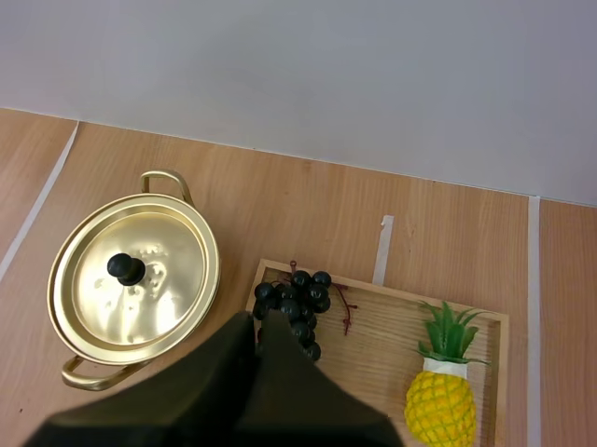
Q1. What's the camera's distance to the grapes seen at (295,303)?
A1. 338 millimetres

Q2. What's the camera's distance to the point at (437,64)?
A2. 291 millimetres

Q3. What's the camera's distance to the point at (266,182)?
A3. 464 millimetres

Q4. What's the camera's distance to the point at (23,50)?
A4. 402 millimetres

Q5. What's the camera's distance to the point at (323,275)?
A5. 368 millimetres

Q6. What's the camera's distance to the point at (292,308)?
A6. 334 millimetres

